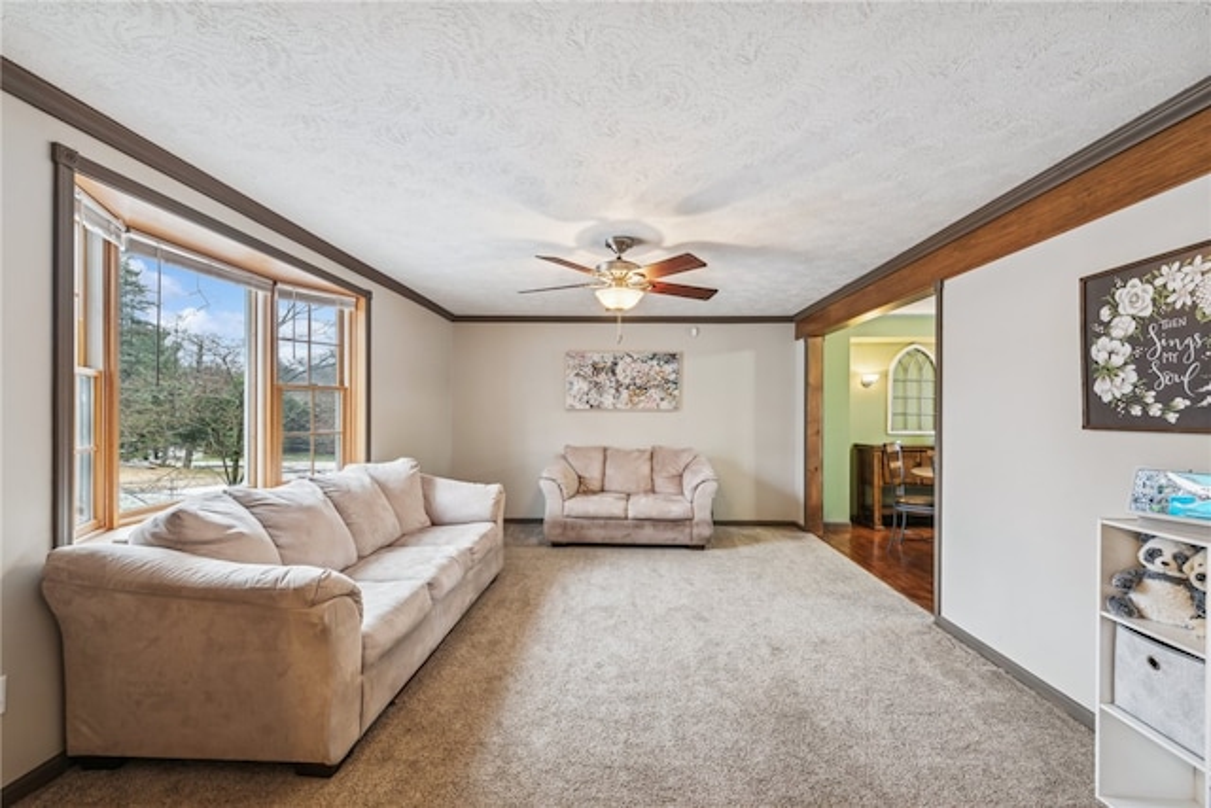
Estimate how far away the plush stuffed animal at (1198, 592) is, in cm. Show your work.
Endpoints: (1199, 548), (1198, 636)
Real span: about 27.2 cm
Span in pixels = sqrt((1199 - 1198)^2 + (636 - 548)^2) = 88 px
Focal length: about 500 px
Distance from the camera = focal length * real span / span in pixels = 500 * 27.2 / 88 = 154.5 cm
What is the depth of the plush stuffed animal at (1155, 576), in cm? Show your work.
Endpoints: (1109, 579), (1205, 597)
Real span: about 32.0 cm
Span in pixels = sqrt((1205 - 1109)^2 + (597 - 579)^2) = 98 px
Distance from the camera = focal length * real span / span in pixels = 500 * 32.0 / 98 = 163.3 cm
